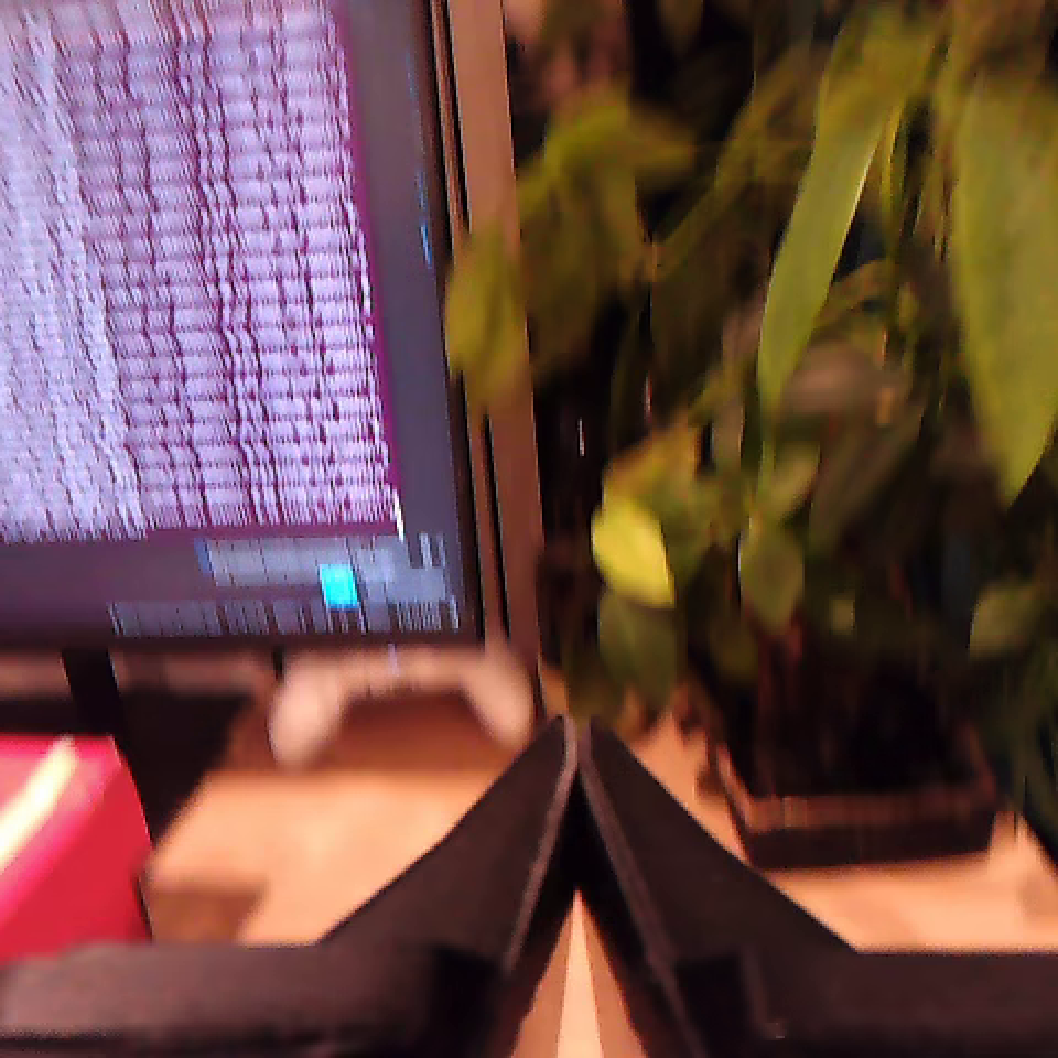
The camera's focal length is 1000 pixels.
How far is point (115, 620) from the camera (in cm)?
49.2
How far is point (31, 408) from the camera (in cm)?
46.3
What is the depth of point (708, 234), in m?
0.494
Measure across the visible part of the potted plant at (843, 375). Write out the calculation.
Actual size ≈ 37.3 cm
Opposite edges: (827, 48), (868, 856)
Apparent size = sqrt((868 - 827)^2 + (856 - 48)^2) = 809 px
